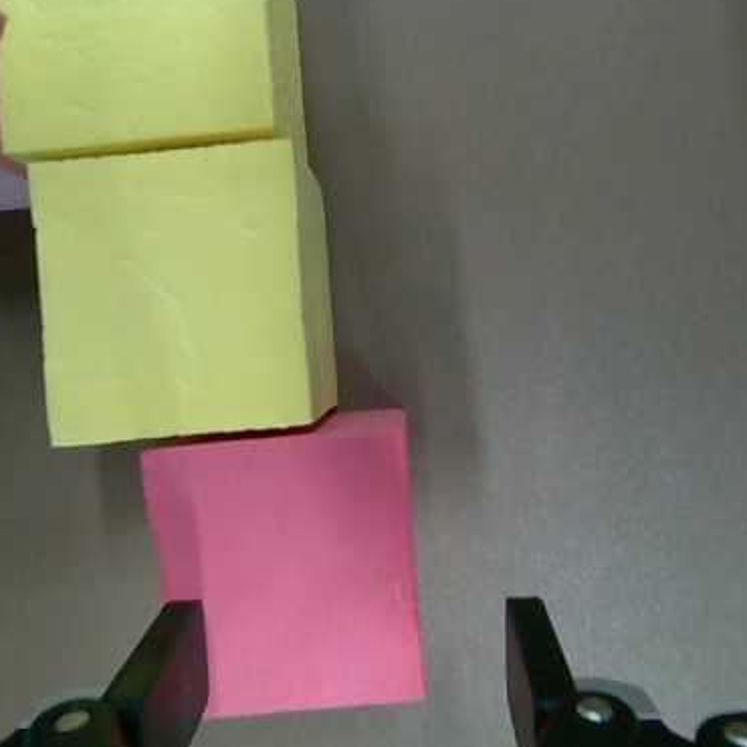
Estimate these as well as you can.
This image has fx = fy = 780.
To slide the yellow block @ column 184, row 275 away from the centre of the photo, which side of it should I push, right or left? right
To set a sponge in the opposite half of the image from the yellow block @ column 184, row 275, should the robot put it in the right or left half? right
